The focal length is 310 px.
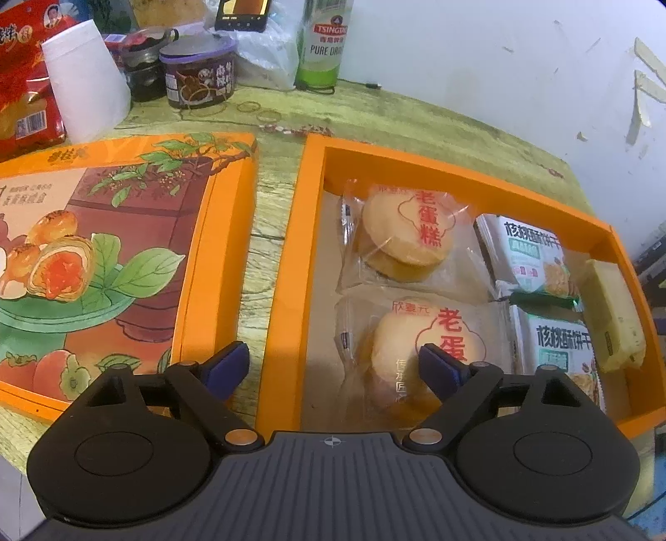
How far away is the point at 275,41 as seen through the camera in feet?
1.063

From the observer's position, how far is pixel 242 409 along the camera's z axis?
0.551ft

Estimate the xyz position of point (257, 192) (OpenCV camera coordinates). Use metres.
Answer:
(-0.067, -0.071, 0.267)

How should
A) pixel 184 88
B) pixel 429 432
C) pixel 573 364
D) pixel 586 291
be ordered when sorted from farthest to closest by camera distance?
1. pixel 184 88
2. pixel 586 291
3. pixel 573 364
4. pixel 429 432

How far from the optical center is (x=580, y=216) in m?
0.267

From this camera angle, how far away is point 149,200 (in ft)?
0.653

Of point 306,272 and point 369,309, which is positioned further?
point 369,309

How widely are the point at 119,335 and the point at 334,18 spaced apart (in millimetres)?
415

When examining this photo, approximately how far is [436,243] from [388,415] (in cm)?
11.8

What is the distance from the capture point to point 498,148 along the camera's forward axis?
408mm

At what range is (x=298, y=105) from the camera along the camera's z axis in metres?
0.368

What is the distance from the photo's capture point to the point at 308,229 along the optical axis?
0.602 ft

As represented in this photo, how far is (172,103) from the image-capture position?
0.331m

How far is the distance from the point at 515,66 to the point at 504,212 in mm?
304

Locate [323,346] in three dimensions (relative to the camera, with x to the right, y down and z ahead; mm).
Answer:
(-6, 47, 194)

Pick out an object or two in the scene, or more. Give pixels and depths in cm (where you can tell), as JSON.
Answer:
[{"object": "purple-lidded jar", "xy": [197, 70], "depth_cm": 29.1}, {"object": "white paper cup", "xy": [85, 81]}, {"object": "red snack bag", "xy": [21, 75]}, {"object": "green Tsingtao beer can", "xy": [322, 42], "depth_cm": 33.4}, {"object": "orange illustrated box lid", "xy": [104, 258], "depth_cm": 16.8}, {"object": "open orange cardboard box", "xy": [291, 258], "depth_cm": 17.0}]

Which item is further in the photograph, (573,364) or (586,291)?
(586,291)

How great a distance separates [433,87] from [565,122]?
26.1 centimetres
